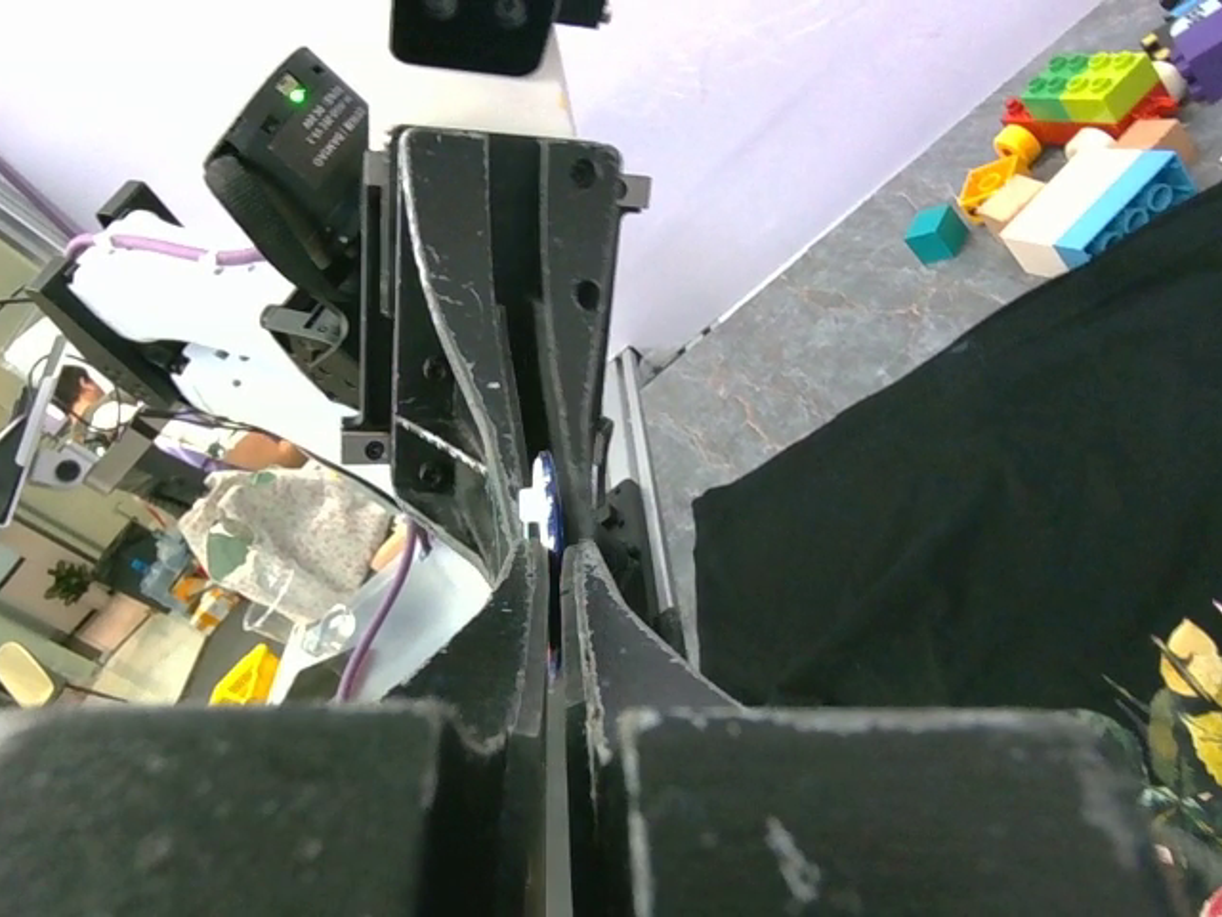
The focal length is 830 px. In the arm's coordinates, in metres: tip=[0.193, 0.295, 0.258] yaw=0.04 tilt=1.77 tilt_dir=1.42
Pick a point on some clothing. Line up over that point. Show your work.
Clothing: at (1108, 472)
Spot straight below the gripper: below the image
Offset right in the image: about 0.097 m
Offset up in the image: about 0.175 m
Image right, in the arm's axes = (cos(yaw), sin(yaw)) = (cos(0.04), sin(0.04)) = (0.999, 0.040)
Image up, in the arm's axes = (-sin(yaw), cos(yaw)) = (-0.040, 0.999)
Move = offset right * image right + offset up * image up = 0.097 * (0.999, 0.040) + 0.175 * (-0.040, 0.999) = (0.090, 0.179) m
Target = tip + move = (0.193, 0.295) + (0.090, 0.179) = (0.283, 0.474) m
Length of the move = sqrt(0.090^2 + 0.179^2) = 0.200 m
Lined up already (within 0.02 m)? 0.200 >= 0.02, so no
